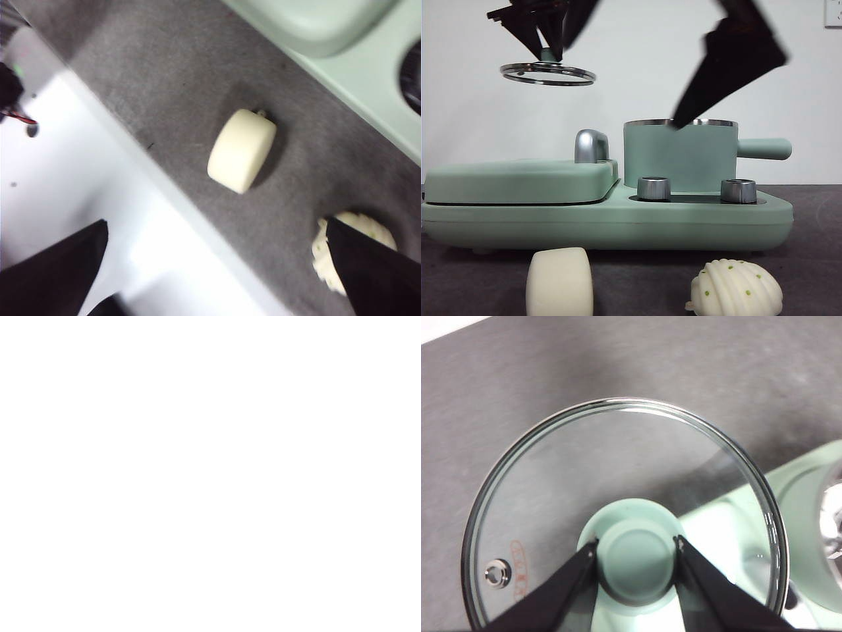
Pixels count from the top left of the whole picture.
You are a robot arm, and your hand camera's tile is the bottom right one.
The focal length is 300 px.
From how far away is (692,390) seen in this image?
0.420m

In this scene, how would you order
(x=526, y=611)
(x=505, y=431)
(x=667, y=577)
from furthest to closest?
1. (x=505, y=431)
2. (x=667, y=577)
3. (x=526, y=611)

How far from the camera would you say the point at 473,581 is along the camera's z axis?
0.142 meters

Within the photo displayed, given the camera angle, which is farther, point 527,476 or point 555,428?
point 527,476

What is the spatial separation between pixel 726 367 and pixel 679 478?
0.176 m

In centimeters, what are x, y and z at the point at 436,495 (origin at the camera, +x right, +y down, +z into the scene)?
(-24.6, 2.8, 38.8)

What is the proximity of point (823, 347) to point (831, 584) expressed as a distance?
353mm

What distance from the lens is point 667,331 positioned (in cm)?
43.9

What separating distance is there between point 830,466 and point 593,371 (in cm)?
31.1

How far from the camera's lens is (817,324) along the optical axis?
441 mm

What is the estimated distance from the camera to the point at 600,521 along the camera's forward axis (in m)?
0.115

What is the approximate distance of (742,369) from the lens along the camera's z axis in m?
0.426

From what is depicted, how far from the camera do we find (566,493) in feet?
1.271

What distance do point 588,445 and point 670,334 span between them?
201 mm

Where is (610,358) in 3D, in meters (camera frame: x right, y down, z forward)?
(-0.030, -0.163, 0.430)

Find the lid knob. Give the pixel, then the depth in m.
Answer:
[636,561], 0.104 m

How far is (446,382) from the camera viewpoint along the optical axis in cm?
42.1

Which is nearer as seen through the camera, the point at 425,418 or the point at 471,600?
the point at 471,600
